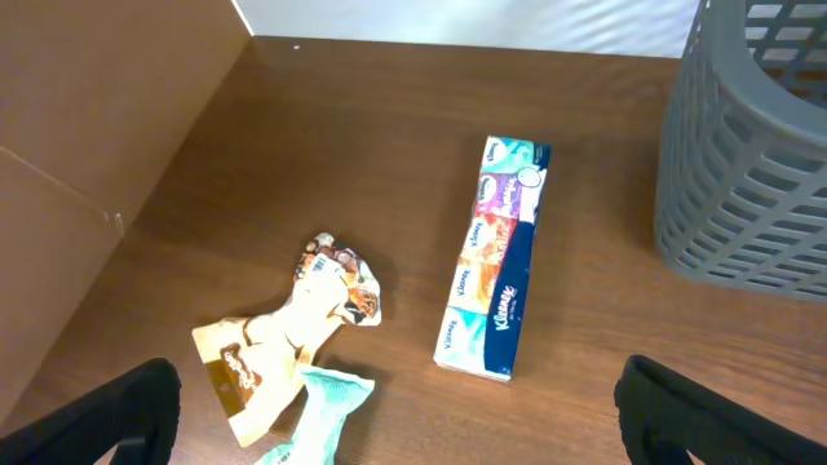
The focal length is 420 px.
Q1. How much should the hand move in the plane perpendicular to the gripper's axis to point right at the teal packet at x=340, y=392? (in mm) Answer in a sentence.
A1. You'd go 76 millimeters to the left and 262 millimeters down.

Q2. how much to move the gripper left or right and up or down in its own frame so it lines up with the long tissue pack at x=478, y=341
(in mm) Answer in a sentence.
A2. To center the long tissue pack at x=478, y=341 on the tool axis, the gripper moves 60 millimeters to the right and 193 millimeters down.

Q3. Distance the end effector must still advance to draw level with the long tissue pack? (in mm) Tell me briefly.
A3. 240 millimeters forward.

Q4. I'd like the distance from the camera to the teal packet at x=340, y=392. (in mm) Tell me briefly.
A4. 428 millimeters or so.

